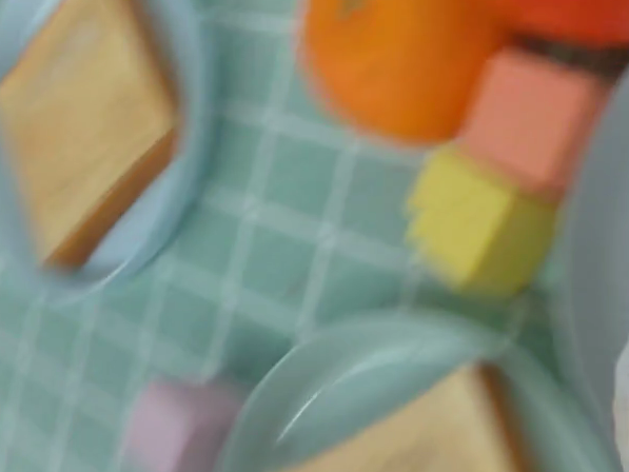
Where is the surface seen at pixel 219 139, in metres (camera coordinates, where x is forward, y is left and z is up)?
(0.442, 0.042, 0.043)

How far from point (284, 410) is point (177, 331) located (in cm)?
9.3

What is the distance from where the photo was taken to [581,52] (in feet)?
0.920

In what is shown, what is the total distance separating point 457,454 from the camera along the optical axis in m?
0.304

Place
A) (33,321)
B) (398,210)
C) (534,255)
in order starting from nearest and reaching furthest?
1. (534,255)
2. (398,210)
3. (33,321)

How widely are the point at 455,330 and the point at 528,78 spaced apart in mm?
85

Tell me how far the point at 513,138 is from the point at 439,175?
28 millimetres

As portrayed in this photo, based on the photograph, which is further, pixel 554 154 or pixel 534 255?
pixel 534 255

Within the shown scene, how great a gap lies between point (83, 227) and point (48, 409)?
109 mm

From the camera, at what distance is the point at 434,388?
0.317m

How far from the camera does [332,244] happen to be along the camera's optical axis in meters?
0.385

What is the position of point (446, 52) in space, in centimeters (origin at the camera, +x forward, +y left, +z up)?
(29.2, -4.0, 5.6)

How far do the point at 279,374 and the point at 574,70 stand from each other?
163mm

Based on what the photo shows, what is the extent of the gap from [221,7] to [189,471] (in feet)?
0.677

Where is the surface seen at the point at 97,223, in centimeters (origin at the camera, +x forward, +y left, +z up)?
(48.1, 10.3, 0.5)

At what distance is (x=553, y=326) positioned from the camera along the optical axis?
0.304 meters

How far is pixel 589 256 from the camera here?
0.922 ft

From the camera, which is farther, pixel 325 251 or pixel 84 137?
pixel 84 137

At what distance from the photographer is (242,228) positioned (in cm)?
42.5

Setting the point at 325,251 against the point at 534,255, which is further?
the point at 325,251

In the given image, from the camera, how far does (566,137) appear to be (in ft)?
0.894

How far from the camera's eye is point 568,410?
28.1 centimetres

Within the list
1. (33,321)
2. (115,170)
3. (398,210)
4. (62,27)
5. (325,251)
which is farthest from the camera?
(33,321)
